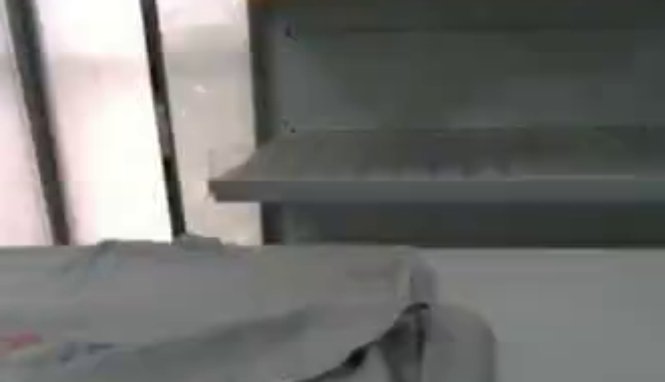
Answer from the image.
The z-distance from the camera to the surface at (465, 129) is 1.38 m.
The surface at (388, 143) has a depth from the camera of 1.29 m.
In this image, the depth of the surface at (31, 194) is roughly 1.93 m.
